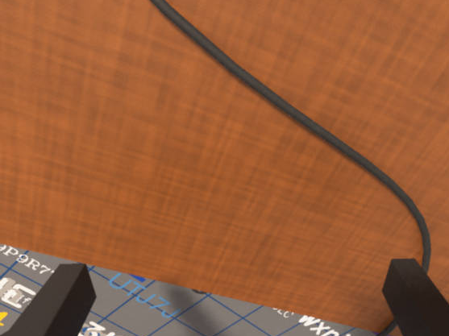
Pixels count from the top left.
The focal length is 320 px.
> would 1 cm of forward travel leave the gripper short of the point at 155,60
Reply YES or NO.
YES
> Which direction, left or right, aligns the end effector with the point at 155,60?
Should be left.
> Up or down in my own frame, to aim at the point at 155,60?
It's up.
